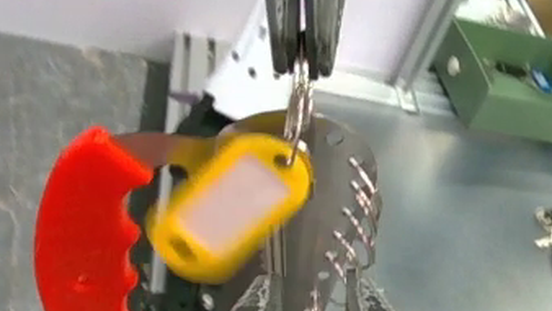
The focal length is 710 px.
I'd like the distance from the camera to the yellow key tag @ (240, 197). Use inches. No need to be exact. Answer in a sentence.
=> The distance from the camera to the yellow key tag @ (240, 197) is 6in.
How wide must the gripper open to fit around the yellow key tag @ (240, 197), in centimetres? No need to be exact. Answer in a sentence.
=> The width of the yellow key tag @ (240, 197) is 2cm.
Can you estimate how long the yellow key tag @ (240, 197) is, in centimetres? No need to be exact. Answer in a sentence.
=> The length of the yellow key tag @ (240, 197) is about 4cm.
